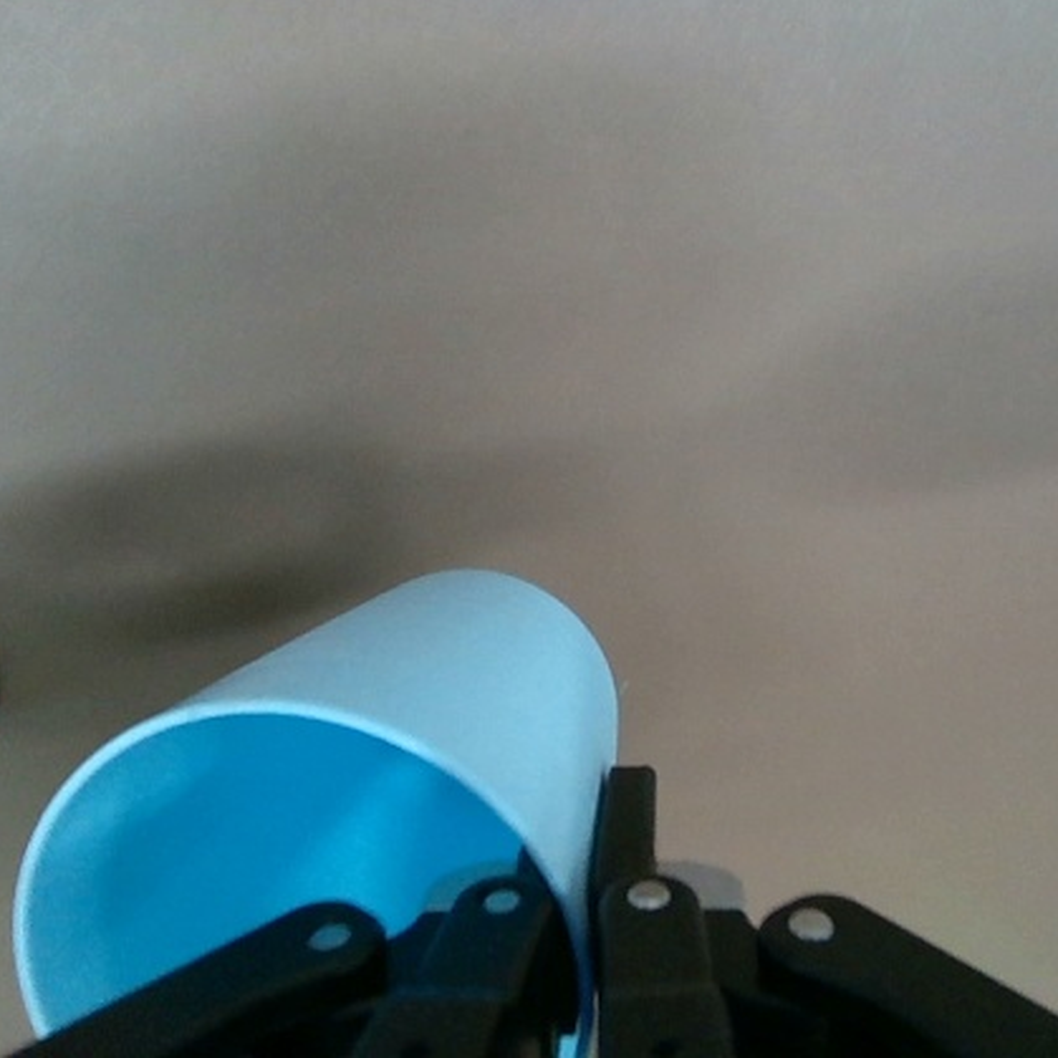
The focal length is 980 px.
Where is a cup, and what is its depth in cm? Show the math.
Location: (420, 741)
Edges: (54, 801), (597, 804)
Span in pixels = sqrt((597 - 54)**2 + (804 - 801)**2) = 543 px
Actual span ~ 7.5 cm
Depth = focal length * actual span / span in pixels = 980 * 7.5 / 543 = 13.5 cm
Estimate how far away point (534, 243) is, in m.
0.305
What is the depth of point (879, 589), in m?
0.362
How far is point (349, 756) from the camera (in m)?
0.205
